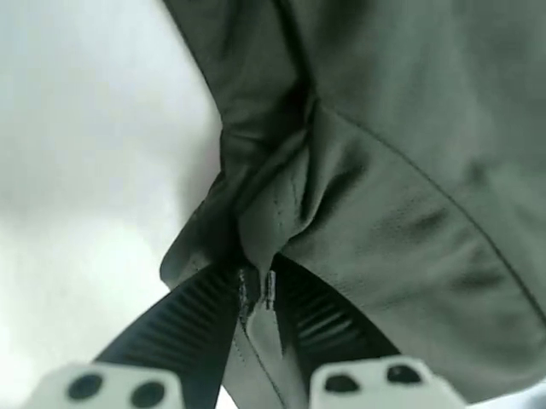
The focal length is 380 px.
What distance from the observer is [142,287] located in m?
0.146

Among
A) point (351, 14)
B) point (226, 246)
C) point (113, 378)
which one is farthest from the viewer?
point (226, 246)

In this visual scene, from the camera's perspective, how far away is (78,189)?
0.130 m

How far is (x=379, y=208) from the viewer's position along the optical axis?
5.13 inches

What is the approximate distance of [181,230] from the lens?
13.5cm

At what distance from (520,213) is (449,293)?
1.50 inches

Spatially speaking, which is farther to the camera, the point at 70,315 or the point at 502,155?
the point at 70,315

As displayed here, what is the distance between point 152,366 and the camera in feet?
0.263

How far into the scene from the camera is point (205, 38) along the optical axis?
11.1 cm

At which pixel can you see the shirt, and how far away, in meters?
(409, 170), 0.128 meters

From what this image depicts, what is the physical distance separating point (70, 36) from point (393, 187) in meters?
0.109

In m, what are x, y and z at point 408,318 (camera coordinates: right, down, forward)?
(0.049, 0.044, 0.149)

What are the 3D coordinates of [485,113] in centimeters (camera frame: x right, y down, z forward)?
(6.4, -2.9, 12.3)

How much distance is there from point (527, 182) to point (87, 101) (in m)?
0.145

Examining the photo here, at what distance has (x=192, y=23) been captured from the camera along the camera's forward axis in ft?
0.359

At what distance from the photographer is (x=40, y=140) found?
0.123 m

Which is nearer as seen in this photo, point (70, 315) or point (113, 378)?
point (113, 378)

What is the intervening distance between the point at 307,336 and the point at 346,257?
0.050 m
